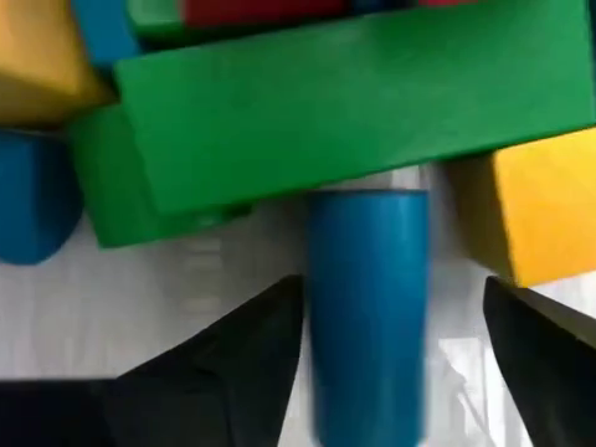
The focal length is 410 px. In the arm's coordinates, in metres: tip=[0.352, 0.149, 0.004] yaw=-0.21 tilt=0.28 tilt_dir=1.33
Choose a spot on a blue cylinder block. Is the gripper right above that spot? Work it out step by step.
Blue cylinder block: at (365, 298)
Where the gripper would land: (397, 292)
Gap right in the picture ≈ -0.009 m
Gap up in the picture ≈ 0.004 m
Picture right, in the arm's axes = (cos(yaw), sin(yaw)) = (cos(-0.21), sin(-0.21)) = (0.978, -0.208)
Picture up, in the arm's axes = (-sin(yaw), cos(yaw)) = (0.208, 0.978)
Move = gap right * picture right + gap up * picture up = -0.009 * (0.978, -0.208) + 0.004 * (0.208, 0.978) = (-0.008, 0.006) m
Goal = tip + move = (0.352, 0.149) + (-0.008, 0.006) = (0.344, 0.155) m
Distance to move = sqrt((-0.008)^2 + 0.006^2) = 0.010 m
Lined up (within 0.02 m)? 0.010 < 0.02, so yes
